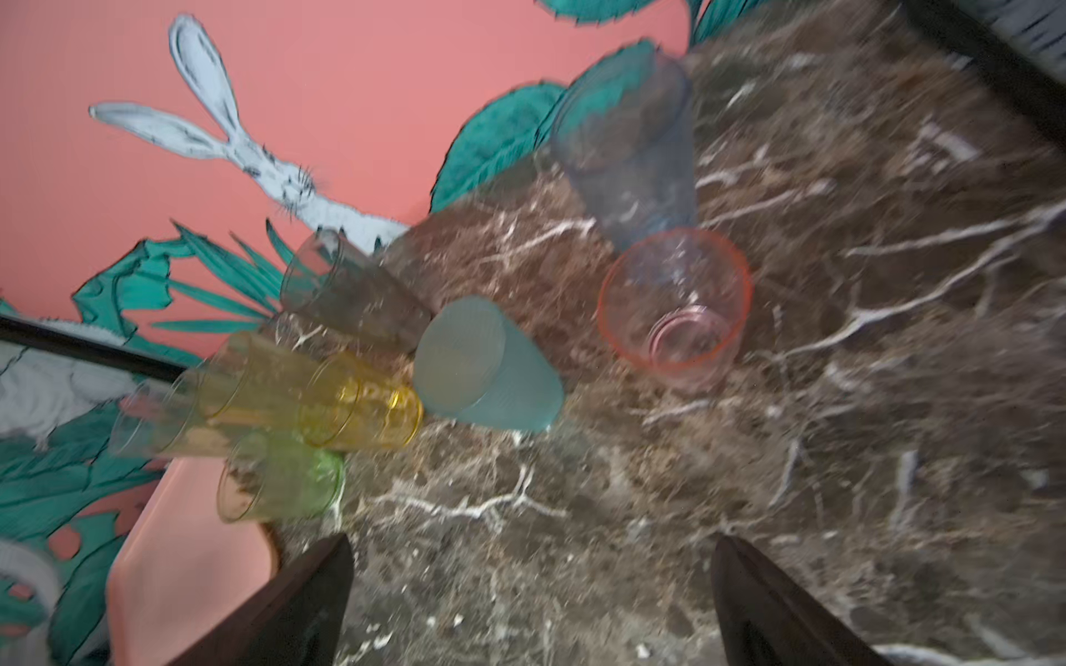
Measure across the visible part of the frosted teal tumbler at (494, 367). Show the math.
Actual span ≈ 7.1 cm
Edges: (446, 417), (526, 336)
Apparent span = √((526 − 446)² + (417 − 336)²) = 114 px
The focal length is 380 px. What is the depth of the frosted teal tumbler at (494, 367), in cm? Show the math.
Depth = focal length × actual span ÷ apparent span = 380 × 7.1 ÷ 114 = 23.7 cm
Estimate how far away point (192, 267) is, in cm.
56.8
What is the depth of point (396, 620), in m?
0.334
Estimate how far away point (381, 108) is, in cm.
42.4
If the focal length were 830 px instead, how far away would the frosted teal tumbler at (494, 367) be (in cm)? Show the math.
Depth = focal length × actual span ÷ apparent span = 830 × 7.1 ÷ 114 = 51.7 cm
